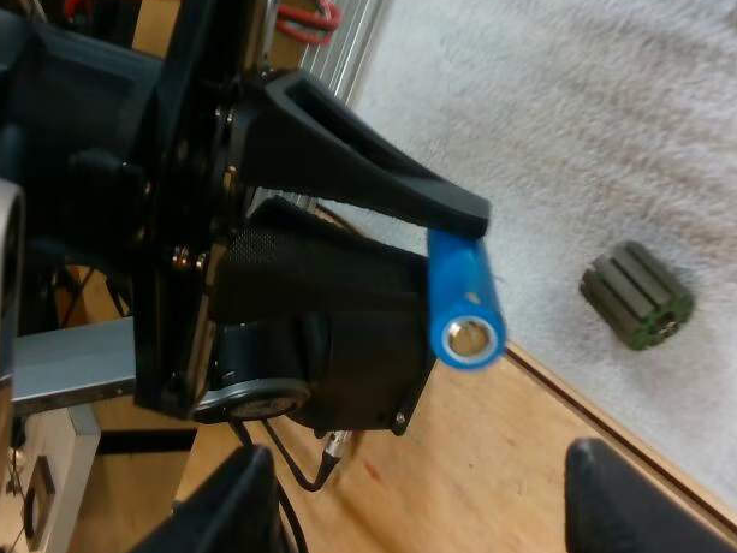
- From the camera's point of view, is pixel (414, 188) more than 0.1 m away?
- Yes.
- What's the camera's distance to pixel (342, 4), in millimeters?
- 632 mm.
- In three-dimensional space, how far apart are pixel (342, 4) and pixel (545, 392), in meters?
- 0.383 m.
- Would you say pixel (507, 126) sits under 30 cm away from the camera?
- No.
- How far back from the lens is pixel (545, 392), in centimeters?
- 43.3 cm.
